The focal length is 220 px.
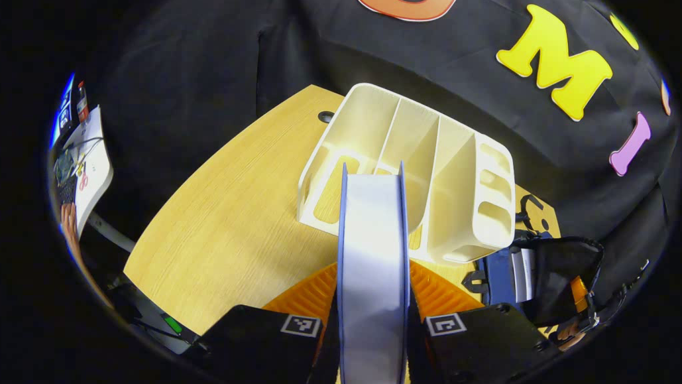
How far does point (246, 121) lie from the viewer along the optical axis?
74.3cm

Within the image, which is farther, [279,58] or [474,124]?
[279,58]

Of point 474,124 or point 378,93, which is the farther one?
point 474,124

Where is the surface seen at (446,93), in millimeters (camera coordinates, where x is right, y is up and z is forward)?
(273, 295, 448)

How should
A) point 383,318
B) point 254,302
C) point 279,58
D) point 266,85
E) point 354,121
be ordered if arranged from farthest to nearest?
point 266,85 > point 279,58 > point 354,121 > point 254,302 > point 383,318

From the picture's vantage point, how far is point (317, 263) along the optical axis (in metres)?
0.30

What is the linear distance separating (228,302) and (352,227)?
269mm

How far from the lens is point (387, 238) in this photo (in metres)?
0.10

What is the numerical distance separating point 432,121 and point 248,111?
688 mm

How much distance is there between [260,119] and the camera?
0.45 meters

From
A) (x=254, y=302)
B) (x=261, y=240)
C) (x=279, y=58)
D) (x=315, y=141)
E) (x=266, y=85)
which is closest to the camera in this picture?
(x=254, y=302)

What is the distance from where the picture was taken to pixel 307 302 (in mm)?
89

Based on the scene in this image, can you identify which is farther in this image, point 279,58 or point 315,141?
point 279,58

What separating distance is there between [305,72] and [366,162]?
0.42 m

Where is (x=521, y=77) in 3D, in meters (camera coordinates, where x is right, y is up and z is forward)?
(0.454, 0.330, 0.307)

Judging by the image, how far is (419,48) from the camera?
1.253ft

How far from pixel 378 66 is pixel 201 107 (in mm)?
585

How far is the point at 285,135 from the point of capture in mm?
435

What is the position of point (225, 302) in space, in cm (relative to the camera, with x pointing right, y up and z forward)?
(-17.4, -18.3, 23.0)

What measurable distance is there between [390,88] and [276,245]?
519mm

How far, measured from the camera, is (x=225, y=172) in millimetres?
355

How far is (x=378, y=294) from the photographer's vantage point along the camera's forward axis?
0.299ft

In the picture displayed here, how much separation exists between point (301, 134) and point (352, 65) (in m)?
0.28
